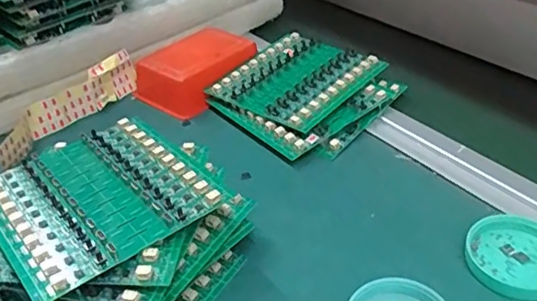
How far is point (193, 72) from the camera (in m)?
0.571
